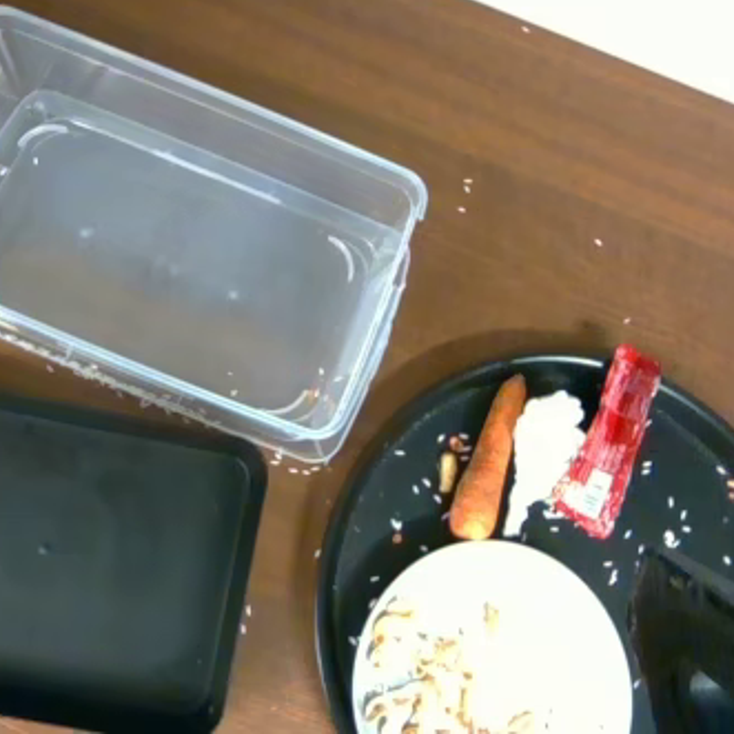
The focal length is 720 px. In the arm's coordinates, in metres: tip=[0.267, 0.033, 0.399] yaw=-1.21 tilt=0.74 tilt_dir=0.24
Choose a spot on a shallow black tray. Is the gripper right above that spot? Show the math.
Shallow black tray: pixel (76, 513)
Where the gripper would land: (217, 552)
Gap right in the picture ~ -0.095 m
Gap up in the picture ~ 0.024 m
Picture right, in the arm's axes = (cos(yaw), sin(yaw)) = (cos(-1.21), sin(-1.21)) = (0.353, -0.936)
Picture up, in the arm's axes = (-sin(yaw), cos(yaw)) = (0.936, 0.353)
Move = gap right * picture right + gap up * picture up = -0.095 * (0.353, -0.936) + 0.024 * (0.936, 0.353) = (-0.011, 0.097) m
Target = tip + move = (0.267, 0.033) + (-0.011, 0.097) = (0.256, 0.130) m
Length of the move = sqrt((-0.011)**2 + 0.097**2) = 0.098 m
Lined up (within 0.02 m)? 0.098 >= 0.02, so no
